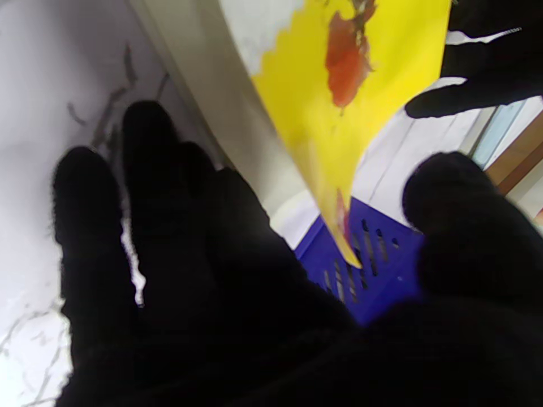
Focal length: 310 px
| pixel column 40, row 281 z-depth | 10.1 cm. |
| distance between pixel column 173, row 75 and pixel column 387, row 268 | 17.4 cm. |
| closer to viewer pixel column 146, row 345 vs pixel column 442, row 65 | Pixel column 146, row 345. |
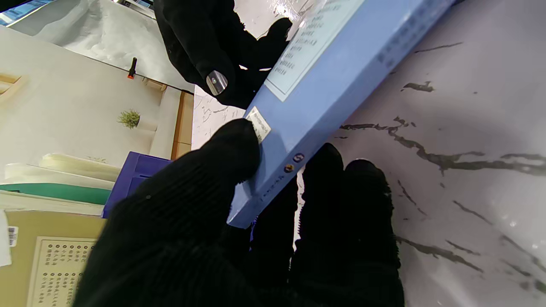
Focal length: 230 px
| pixel column 63, row 141 z-depth | 68.3 cm. |
| distance between pixel column 485, row 268 and pixel column 150, row 100 | 110.7 cm. |
| closer to viewer pixel column 71, row 33 vs pixel column 355, row 142 | Pixel column 355, row 142. |
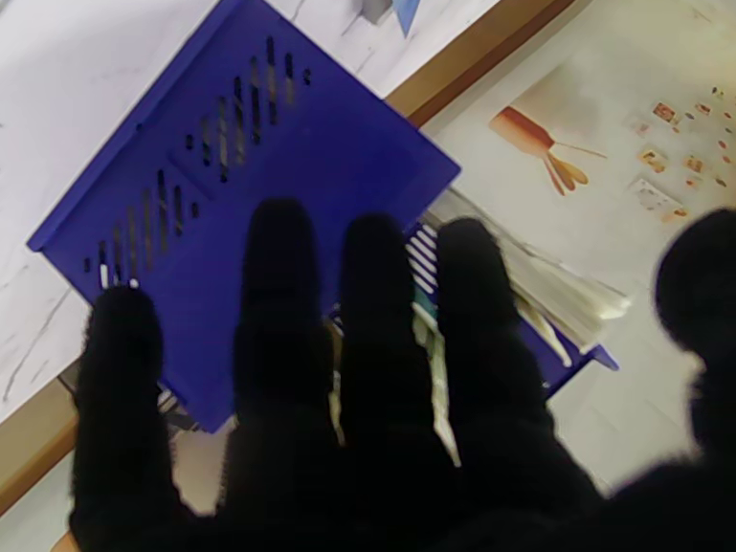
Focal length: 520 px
| pixel column 662, row 80 z-depth | 64.4 cm. |
| distance between pixel column 310, row 169 and pixel column 662, row 80 | 59.0 cm. |
| closer to viewer pixel column 310, row 169 vs pixel column 650, row 29 | Pixel column 310, row 169. |
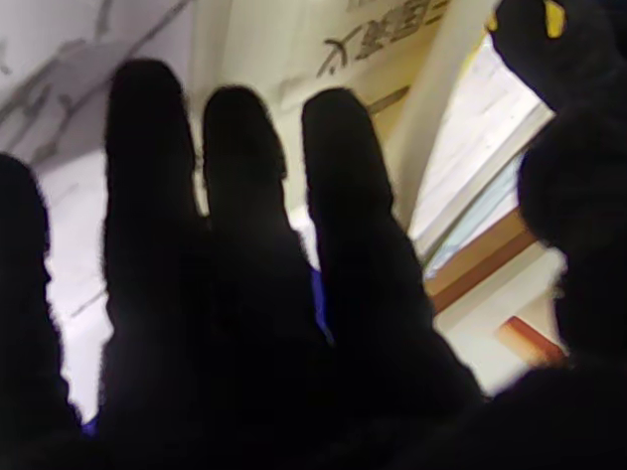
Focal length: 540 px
| pixel column 29, row 64 z-depth | 9.9 cm. |
| distance between pixel column 72, row 84 and pixel column 24, row 220 | 3.4 cm. |
| closer to viewer pixel column 85, row 266 vs pixel column 72, row 84 | Pixel column 72, row 84. |
